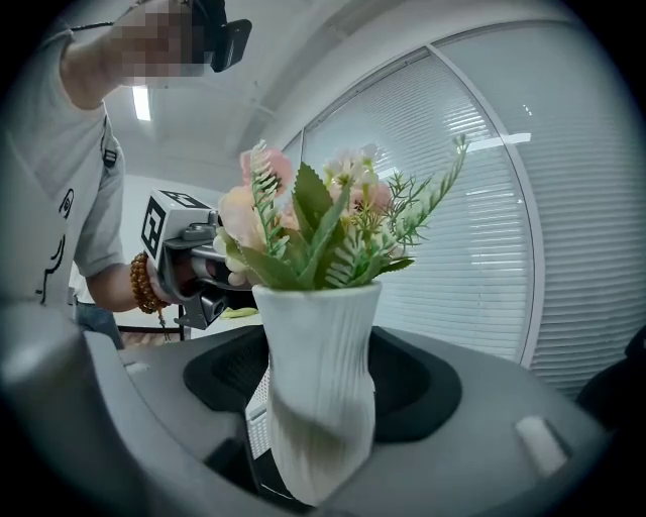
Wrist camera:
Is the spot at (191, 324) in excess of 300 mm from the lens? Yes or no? no
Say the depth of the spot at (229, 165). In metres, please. It's about 2.458 m away.
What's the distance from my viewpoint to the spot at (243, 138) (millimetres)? Maybe 2192 mm.
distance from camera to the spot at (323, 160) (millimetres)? The spot at (323, 160) sits about 881 mm away.
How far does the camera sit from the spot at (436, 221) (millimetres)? It's about 422 mm away.
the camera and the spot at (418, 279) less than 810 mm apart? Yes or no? yes
